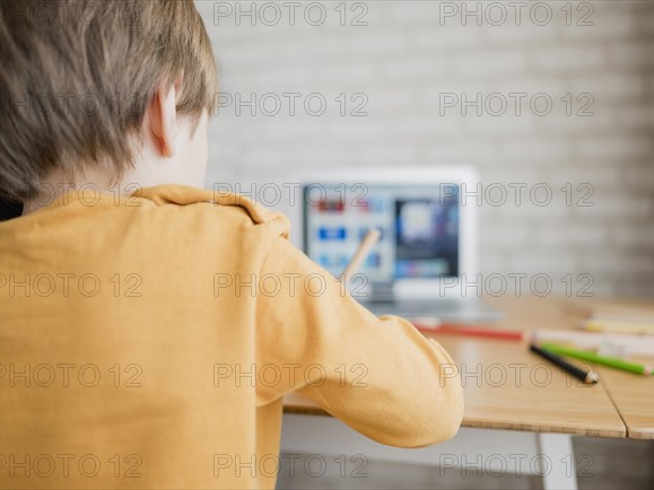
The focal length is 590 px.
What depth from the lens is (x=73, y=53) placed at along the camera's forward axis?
1.72 feet

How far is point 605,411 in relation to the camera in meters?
0.72

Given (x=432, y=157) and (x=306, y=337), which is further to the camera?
(x=432, y=157)

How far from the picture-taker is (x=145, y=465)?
1.57 ft

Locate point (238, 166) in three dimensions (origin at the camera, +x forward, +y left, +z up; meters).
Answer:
(1.83, 0.27, 0.24)

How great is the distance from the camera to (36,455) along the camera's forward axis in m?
0.49

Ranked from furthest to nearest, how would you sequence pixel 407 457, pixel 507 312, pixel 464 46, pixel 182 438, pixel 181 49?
pixel 464 46, pixel 507 312, pixel 407 457, pixel 181 49, pixel 182 438

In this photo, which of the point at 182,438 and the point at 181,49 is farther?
the point at 181,49

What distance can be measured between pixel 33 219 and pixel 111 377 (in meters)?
0.15

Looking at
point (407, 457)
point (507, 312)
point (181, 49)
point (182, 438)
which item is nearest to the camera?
point (182, 438)

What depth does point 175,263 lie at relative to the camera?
475 mm

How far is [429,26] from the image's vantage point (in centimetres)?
163

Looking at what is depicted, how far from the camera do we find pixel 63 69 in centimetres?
52

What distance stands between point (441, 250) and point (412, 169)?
0.19 m

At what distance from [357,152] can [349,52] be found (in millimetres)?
286

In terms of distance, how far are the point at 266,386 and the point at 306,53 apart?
1.40m

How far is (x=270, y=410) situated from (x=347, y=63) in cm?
130

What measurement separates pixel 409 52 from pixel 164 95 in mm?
1215

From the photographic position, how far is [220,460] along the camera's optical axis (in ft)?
1.59

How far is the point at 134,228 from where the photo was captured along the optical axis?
475 mm

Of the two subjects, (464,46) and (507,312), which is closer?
(507,312)

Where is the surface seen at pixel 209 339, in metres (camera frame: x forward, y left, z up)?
(0.48, 0.09, -0.08)

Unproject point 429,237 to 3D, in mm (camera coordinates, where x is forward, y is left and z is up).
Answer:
(1318, -228, 16)
